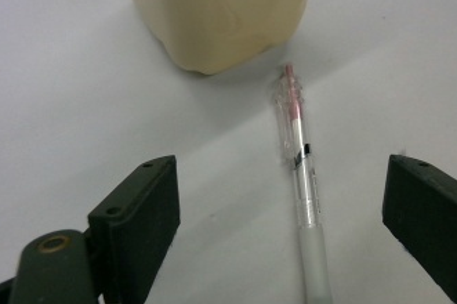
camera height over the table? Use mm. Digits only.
153
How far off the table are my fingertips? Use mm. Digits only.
47
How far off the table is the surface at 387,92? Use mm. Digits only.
0
